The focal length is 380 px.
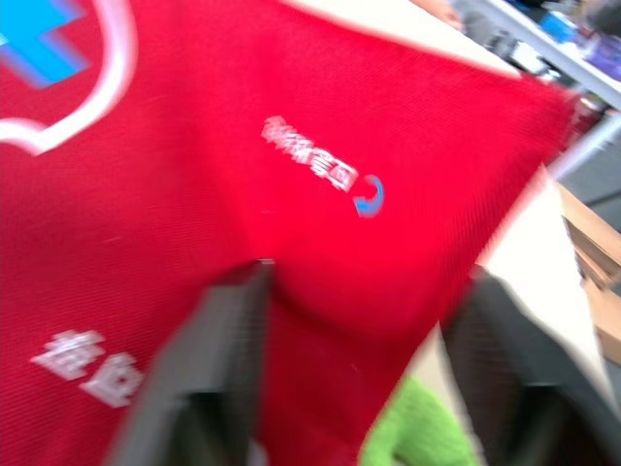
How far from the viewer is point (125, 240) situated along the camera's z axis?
0.084 m

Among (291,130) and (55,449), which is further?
(291,130)

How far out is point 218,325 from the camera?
67mm

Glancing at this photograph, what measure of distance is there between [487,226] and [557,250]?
0.255m

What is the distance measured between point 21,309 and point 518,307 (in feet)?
0.312

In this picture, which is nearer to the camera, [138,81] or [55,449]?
[55,449]

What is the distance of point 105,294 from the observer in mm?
80

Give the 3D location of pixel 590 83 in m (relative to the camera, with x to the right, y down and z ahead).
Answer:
(0.678, -0.365, 0.919)

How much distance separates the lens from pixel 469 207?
0.070m

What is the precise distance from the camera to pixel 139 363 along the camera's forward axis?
0.079m

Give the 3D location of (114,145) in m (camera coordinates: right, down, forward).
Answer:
(-0.047, -0.021, 0.090)

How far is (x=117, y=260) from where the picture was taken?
0.271 feet

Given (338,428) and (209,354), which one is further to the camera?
(338,428)

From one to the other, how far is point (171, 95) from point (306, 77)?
0.035m

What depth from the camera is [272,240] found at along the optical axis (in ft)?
0.305

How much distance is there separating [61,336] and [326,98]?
0.251 ft

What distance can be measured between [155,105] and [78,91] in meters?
0.018

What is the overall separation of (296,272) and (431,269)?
0.109ft

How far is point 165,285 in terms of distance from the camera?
0.086 meters

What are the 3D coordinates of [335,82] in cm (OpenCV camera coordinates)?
(0.6, -3.6, 9.1)

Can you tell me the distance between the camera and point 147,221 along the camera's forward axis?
87mm
